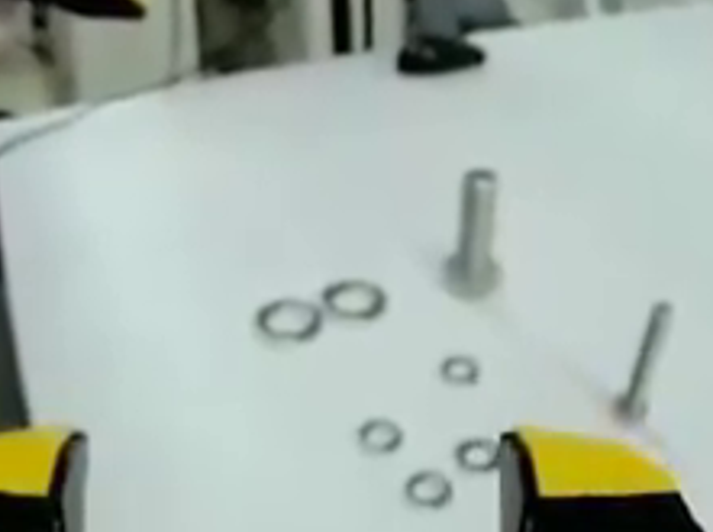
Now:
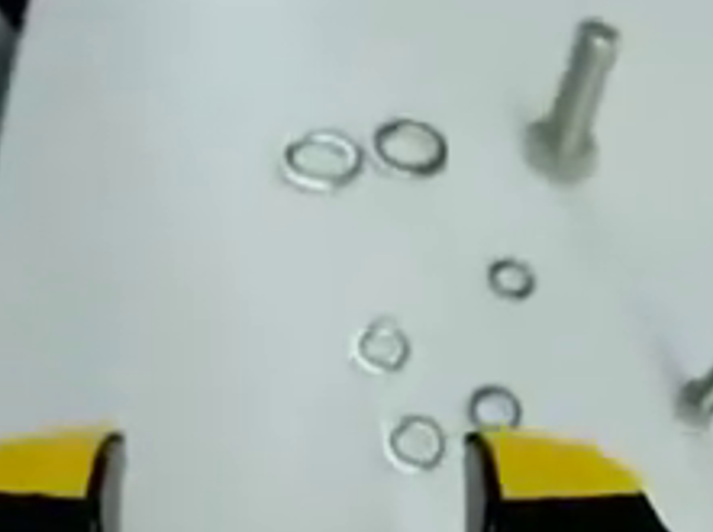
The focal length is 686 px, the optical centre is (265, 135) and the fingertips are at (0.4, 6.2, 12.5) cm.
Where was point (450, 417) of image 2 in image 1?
[443, 469]
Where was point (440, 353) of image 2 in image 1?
[421, 430]
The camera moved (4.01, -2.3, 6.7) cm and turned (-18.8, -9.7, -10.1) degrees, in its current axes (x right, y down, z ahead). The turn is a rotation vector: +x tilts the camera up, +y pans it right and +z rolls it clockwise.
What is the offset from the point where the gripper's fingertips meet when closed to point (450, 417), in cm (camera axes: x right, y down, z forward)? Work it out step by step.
Match in image 1: (443, 469)
Lens distortion: too large to triangulate
Depth ~ 19.3 cm
Right of the camera ~ 5.7 cm
Down from the camera ~ 8.7 cm
Offset = (right, down, depth) - fingertips = (5.7, 8.7, 19.3) - (0.4, 6.2, 12.5) = (5.3, 2.5, 6.8) cm
If I closed now, would that point be between the fingertips? no
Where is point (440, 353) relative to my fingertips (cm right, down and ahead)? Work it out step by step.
Match in image 1: (421, 430)
Lens distortion: too large to triangulate
Depth ~ 21.1 cm
Right of the camera ~ 5.7 cm
Down from the camera ~ 7.1 cm
Offset = (right, down, depth) - fingertips = (5.7, 7.1, 21.1) - (0.4, 6.2, 12.5) = (5.3, 0.9, 8.6) cm
If I closed now, would that point be between the fingertips? no
